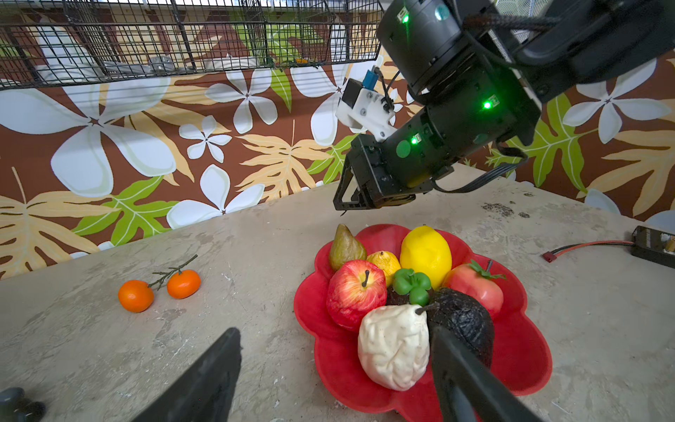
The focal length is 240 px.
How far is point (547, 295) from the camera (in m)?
0.313
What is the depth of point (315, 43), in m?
0.545
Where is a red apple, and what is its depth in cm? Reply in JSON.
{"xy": [357, 286], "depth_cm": 25.1}
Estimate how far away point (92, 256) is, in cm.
45.8
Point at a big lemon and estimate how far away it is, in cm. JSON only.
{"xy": [425, 249], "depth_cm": 30.5}
